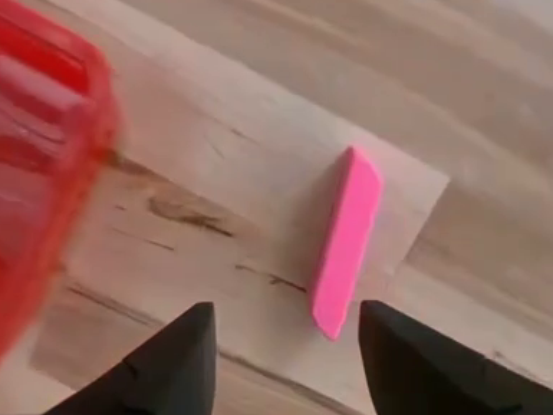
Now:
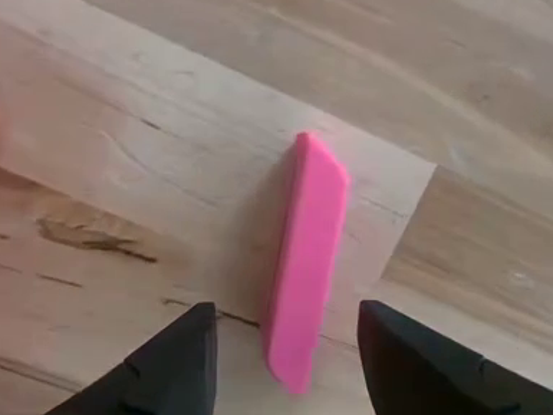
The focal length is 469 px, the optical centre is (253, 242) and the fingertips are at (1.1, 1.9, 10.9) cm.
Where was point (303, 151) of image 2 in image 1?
[349, 160]
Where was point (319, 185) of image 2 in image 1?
[359, 186]
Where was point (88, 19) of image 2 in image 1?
[194, 51]
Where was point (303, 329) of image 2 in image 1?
[339, 296]
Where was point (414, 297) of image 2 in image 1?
[429, 280]
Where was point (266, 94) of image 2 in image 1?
[324, 115]
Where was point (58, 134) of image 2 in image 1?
[168, 135]
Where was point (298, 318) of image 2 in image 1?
[336, 287]
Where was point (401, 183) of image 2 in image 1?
[422, 189]
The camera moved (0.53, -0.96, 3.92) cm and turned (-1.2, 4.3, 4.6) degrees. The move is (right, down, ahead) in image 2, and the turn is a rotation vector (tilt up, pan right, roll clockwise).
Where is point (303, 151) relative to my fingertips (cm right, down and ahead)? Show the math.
Match in image 1: (349, 160)
Lens distortion: small
With the camera's turn undone = (349, 160) rotated by (1.2, -4.3, -4.6) degrees = (306, 145)
Shift in y = 145 - 151 = -6 px, too small to triangulate
Estimated depth ~ 11.1 cm
Right of the camera = (x - centre x) * depth / focal length = (303 - 253) * 11.1 / 469 = 1.2 cm
Down from the camera = (y - centre y) * depth / focal length = (151 - 242) * 11.1 / 469 = -2.2 cm
From the fingertips = (right, down, depth) - fingertips = (1.2, -2.2, 11.1) - (1.1, 1.9, 10.9) = (0.1, -4.1, 0.2) cm
Would the fingertips close on that exact spot? no
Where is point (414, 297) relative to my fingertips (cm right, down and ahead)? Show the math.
Match in image 1: (429, 280)
Lens distortion: small
With the camera's turn undone = (429, 280) rotated by (1.2, -4.3, -4.6) degrees = (392, 257)
Shift in y = 257 - 297 = -40 px
Pixels from centre = 257 - 242 = 15 px
Depth = (focal length * move down - pixels from centre * move ahead) / shift = (469 * (-0.96) - 15 * 3.92) / (-40) = (-450.24 - 58.8) / (-40) = -509.04 / (-40) = 12.7 cm
Right of the camera = (x - centre x) * depth / focal length = (414 - 253) * 12.7 / 469 = 4.4 cm
Down from the camera = (y - centre y) * depth / focal length = (297 - 242) * 12.7 / 469 = 1.5 cm
From the fingertips = (right, down, depth) - fingertips = (4.4, 1.5, 12.7) - (1.1, 1.9, 10.9) = (3.3, -0.4, 1.8) cm
Would the fingertips close on that exact spot? no
